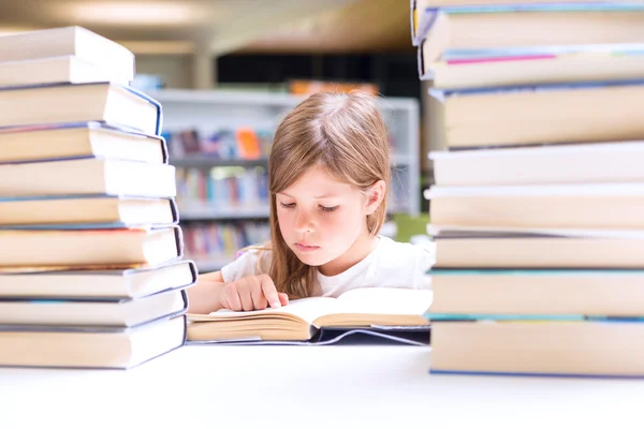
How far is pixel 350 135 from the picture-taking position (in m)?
1.49

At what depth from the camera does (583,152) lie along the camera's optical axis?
24.5 inches

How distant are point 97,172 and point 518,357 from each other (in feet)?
1.43

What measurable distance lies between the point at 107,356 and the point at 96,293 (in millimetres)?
65

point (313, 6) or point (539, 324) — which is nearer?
point (539, 324)

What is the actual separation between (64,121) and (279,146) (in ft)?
2.47

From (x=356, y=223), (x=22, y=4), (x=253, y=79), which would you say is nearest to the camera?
(x=356, y=223)

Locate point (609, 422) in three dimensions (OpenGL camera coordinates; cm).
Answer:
(21, -15, -54)

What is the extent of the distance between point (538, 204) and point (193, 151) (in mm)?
4361

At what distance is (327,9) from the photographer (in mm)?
6363

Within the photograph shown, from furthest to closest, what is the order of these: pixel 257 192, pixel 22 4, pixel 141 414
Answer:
pixel 22 4 > pixel 257 192 > pixel 141 414

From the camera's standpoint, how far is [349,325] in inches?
33.6

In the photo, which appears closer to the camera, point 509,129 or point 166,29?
point 509,129

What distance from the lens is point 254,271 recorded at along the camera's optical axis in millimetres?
1648

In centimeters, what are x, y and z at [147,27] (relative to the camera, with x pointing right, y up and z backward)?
(-179, 192, -739)

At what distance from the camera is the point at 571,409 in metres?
0.56

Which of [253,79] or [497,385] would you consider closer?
[497,385]

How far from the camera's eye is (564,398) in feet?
1.93

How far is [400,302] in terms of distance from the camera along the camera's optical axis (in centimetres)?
96

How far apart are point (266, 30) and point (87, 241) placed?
6670 mm

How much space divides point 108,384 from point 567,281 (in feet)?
1.40

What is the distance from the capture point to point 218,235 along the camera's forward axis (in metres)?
4.91

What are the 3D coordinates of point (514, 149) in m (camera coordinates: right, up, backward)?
(0.17, 0.06, -0.64)
